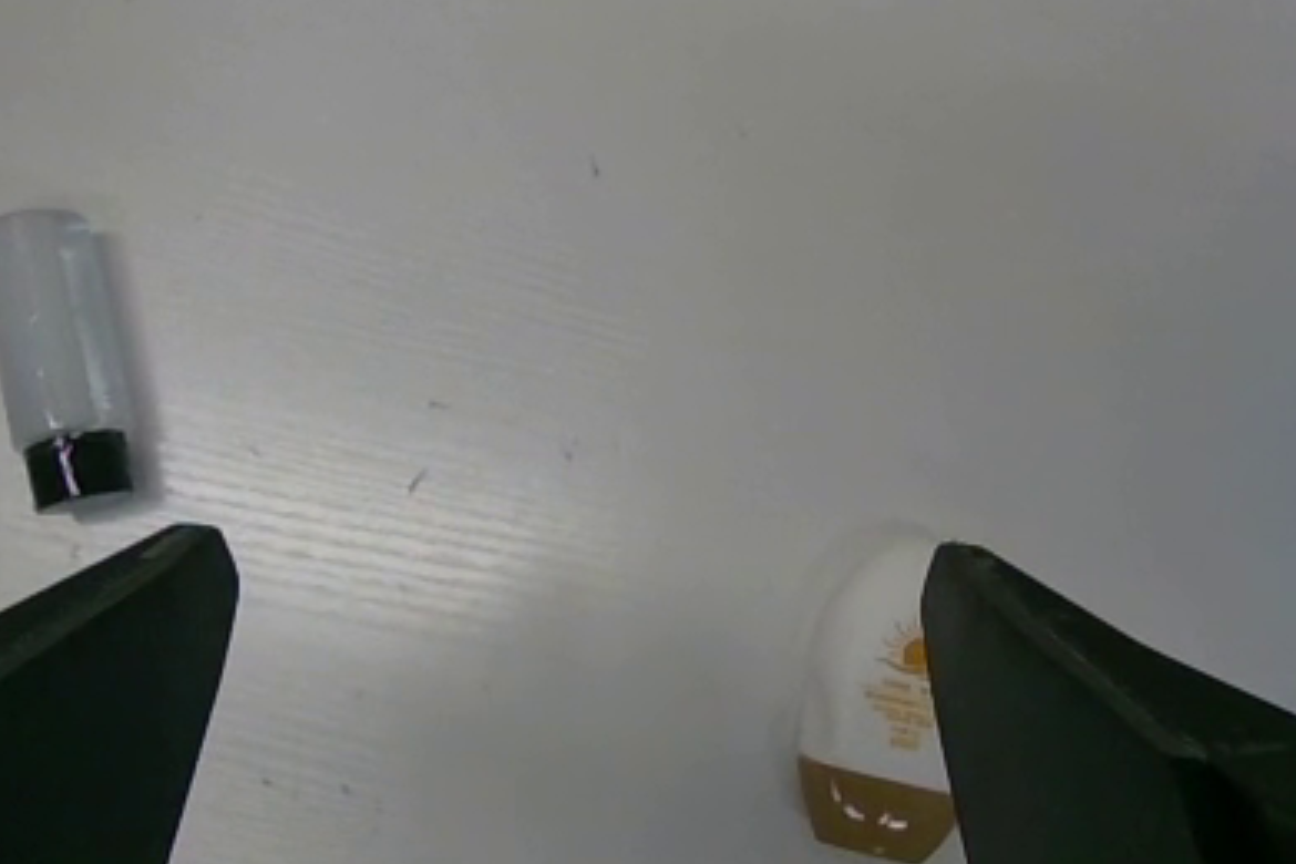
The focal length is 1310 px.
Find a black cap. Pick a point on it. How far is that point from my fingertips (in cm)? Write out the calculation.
Where the fingertips would meet: at (568, 563), depth ≈ 14.9 cm
Black cap: at (71, 470), depth ≈ 39.0 cm
Ahead = object depth - fingertip depth = 39.0 - 14.9 = 24.1 cm
Right of the fingertips ≈ -15.9 cm
Down from the fingertips ≈ -0.1 cm
Straight-line distance = sqrt(ahead^2 + right^2 + down^2) = sqrt(24.1^2 + (-15.9)^2 + (-0.1)^2) = 28.9 cm
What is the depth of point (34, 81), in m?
0.432
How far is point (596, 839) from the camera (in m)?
0.410
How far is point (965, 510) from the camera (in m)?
0.433
